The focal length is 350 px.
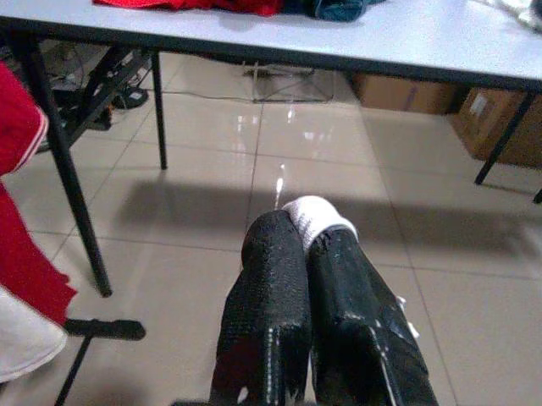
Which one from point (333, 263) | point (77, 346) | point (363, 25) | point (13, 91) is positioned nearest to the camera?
point (333, 263)

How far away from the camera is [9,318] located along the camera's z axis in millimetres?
417

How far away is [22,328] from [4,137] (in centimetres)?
24.1

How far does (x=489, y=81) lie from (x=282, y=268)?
52.2cm

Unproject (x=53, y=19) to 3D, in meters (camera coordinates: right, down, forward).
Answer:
(-0.282, -0.236, 0.438)

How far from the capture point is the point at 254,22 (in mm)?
520

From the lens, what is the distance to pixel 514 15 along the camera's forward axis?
0.784m

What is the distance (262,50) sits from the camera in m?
0.449

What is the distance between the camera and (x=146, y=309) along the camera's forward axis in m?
0.897

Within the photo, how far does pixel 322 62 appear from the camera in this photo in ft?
1.482

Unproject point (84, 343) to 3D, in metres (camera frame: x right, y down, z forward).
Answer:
(-0.454, 0.336, 0.817)

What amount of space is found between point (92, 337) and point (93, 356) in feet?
0.149

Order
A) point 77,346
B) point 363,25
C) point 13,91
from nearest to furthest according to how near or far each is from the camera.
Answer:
point 13,91
point 363,25
point 77,346

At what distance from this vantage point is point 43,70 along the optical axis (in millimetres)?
519

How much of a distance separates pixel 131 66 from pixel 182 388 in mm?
787

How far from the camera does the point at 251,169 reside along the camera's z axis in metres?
1.328

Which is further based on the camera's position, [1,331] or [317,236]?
[1,331]

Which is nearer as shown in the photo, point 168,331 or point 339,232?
point 339,232

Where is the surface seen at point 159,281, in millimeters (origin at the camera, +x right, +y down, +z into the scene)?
(-319, 217, 954)

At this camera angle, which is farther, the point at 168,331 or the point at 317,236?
the point at 168,331

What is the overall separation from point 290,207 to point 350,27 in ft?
1.824

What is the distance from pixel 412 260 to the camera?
3.682 feet

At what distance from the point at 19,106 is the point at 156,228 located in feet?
2.360
